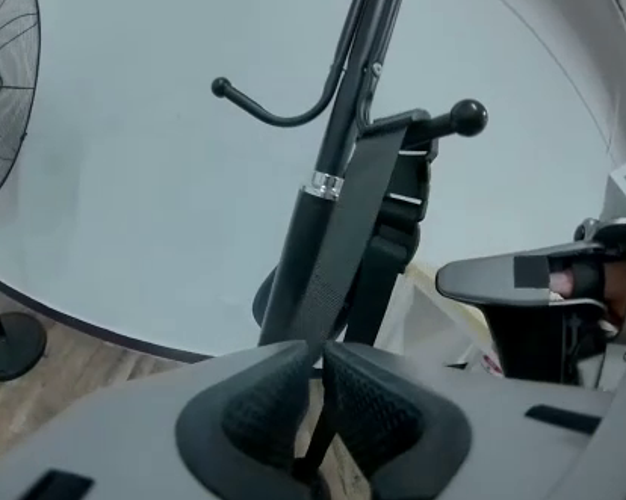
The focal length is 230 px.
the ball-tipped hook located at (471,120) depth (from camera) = 9.7 centimeters.
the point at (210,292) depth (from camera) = 87.0 centimeters.
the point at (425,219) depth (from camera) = 92.4 centimeters.
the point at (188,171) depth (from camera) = 68.6 centimeters.
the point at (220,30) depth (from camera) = 52.4 centimeters.
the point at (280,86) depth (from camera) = 63.7 centimeters.
